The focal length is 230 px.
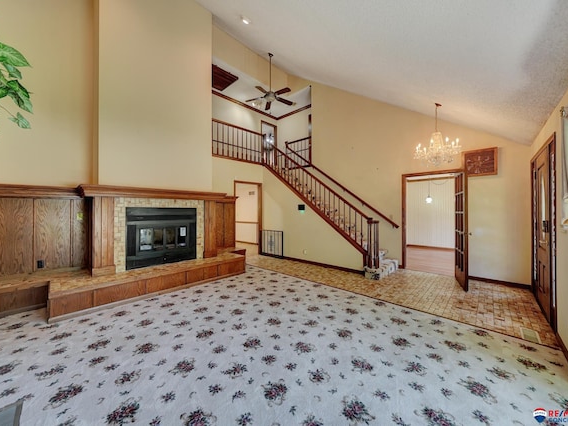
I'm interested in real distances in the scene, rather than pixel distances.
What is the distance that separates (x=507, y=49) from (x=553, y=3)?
0.55 meters

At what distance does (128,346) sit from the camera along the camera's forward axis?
238 cm

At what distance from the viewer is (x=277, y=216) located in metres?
6.95

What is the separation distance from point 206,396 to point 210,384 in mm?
122

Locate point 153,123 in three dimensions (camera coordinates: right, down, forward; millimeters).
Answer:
(-2513, -1712, 4329)

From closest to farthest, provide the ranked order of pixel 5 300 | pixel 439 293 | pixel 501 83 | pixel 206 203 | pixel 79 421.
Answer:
1. pixel 79 421
2. pixel 501 83
3. pixel 5 300
4. pixel 439 293
5. pixel 206 203

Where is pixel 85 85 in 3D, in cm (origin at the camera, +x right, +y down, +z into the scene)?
(-363, -232, 407)

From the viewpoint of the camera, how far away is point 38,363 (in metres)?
2.09

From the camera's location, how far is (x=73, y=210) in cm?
385

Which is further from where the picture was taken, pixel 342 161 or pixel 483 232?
pixel 342 161

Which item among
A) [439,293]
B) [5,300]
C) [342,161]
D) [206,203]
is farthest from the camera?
[342,161]

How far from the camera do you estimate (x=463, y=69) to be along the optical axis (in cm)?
250

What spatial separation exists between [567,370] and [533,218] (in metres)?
2.93

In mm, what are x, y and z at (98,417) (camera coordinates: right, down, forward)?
(-1288, 1413, 1548)

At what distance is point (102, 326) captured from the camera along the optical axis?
2784mm

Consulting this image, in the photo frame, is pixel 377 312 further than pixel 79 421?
Yes

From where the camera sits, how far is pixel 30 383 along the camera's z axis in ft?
6.01

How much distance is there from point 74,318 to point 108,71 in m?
3.94

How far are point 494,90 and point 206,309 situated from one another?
4.44 meters

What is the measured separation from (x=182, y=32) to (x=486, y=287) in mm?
7830

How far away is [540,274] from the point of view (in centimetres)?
361

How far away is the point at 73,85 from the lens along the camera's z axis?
3.95 m

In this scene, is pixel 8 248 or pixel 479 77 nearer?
pixel 479 77
